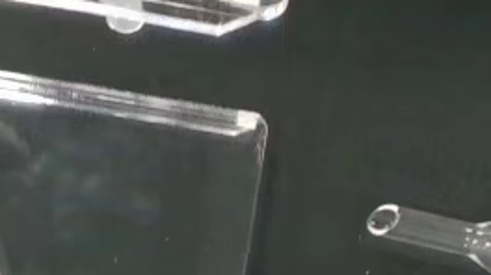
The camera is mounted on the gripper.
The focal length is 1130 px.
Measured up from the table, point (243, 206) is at 0.000 metres.
